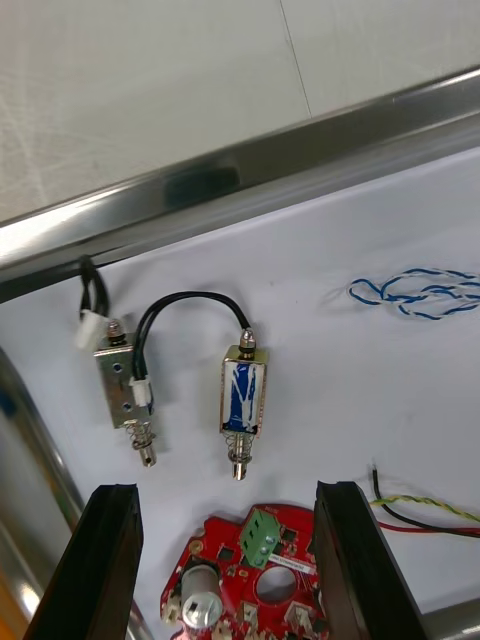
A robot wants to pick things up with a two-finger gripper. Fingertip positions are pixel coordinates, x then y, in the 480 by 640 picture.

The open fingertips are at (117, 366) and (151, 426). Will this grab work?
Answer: No

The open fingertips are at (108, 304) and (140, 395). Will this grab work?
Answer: No

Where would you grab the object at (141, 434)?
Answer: [[82, 394], [182, 393]]

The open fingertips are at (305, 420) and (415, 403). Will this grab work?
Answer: No

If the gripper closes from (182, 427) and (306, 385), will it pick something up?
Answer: Yes

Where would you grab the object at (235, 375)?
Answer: [[188, 397], [299, 377]]

